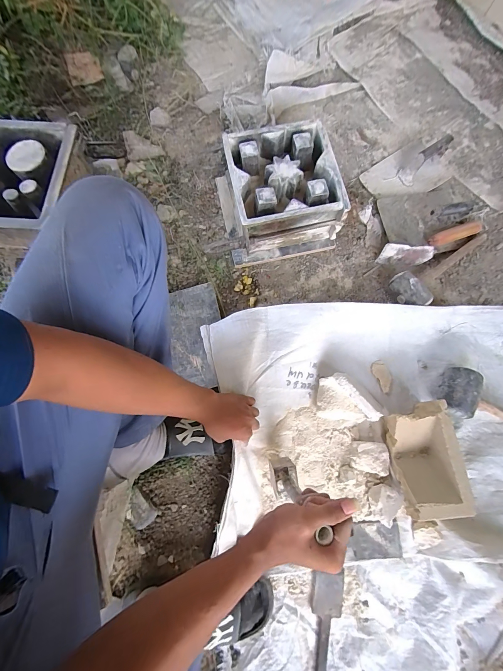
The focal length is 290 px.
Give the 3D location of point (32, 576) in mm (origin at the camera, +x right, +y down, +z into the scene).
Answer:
(-237, 260, 309)

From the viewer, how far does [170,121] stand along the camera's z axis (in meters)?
0.79

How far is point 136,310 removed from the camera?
39.8 cm

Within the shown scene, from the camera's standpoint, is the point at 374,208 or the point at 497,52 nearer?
the point at 374,208

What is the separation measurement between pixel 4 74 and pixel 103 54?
24.6 centimetres

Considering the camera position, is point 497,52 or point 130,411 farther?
point 497,52

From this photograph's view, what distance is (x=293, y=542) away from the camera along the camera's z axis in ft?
1.02

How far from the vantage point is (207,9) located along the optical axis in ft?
2.91

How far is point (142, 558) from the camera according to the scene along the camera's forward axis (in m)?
0.57

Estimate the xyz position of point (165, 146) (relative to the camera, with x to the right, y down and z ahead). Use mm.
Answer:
(-232, -513, 776)

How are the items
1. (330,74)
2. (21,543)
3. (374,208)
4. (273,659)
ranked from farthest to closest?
(330,74) > (374,208) > (273,659) > (21,543)

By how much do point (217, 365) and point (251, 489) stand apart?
0.26m

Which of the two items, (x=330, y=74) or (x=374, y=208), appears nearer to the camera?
(x=374, y=208)

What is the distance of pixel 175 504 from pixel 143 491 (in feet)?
0.23

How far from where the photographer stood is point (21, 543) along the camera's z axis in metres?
0.30

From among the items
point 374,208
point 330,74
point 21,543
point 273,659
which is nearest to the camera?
point 21,543

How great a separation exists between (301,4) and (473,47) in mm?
558

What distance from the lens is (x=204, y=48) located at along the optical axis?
0.85 m

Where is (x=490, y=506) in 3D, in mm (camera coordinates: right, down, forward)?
(483, 345, 575)

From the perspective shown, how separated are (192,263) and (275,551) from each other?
23.37 inches

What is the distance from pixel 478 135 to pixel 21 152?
3.732 feet

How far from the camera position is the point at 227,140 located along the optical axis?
2.009ft

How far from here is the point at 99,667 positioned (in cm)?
27.1
